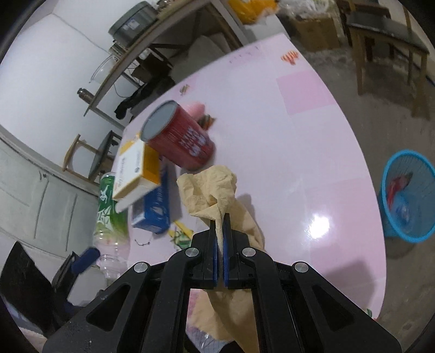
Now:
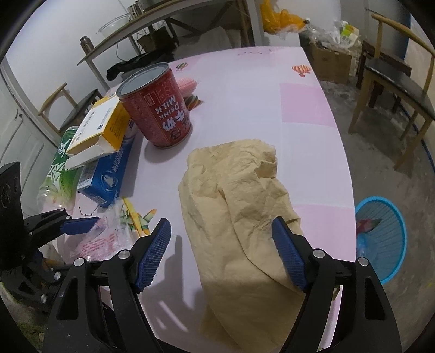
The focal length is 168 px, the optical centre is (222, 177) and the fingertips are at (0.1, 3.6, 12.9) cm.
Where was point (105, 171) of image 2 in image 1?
[153, 203]
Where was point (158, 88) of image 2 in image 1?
[175, 125]
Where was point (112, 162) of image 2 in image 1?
[156, 194]
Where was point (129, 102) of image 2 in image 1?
[155, 143]
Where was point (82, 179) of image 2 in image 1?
[134, 215]
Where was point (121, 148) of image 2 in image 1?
[160, 181]
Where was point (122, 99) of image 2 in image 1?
[148, 142]
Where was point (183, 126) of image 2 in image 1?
[207, 147]
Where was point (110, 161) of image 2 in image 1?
[154, 194]
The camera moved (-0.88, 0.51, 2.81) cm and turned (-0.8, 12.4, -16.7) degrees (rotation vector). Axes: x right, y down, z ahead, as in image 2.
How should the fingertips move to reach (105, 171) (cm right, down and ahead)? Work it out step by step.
In image 1: (153, 203)
Lens distortion: too large to triangulate
Depth ~ 15.8 cm
Right of the camera ~ -13.3 cm
Down from the camera ~ -0.8 cm
Offset = (right, down, depth) - fingertips = (-13.3, -0.8, 15.8) - (0.1, 3.6, 12.9) = (-13.4, -4.4, 2.9) cm
Is that point where the fingertips would close? no
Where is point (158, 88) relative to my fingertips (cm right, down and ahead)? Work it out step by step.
In image 1: (175, 125)
Lens distortion: too large to triangulate
Depth ~ 12.8 cm
Right of the camera ~ -5.8 cm
Down from the camera ~ -8.1 cm
Offset = (right, down, depth) - fingertips = (-5.8, -8.1, 12.8) - (0.1, 3.6, 12.9) = (-5.9, -11.7, -0.1) cm
Is that point where the fingertips would close? no
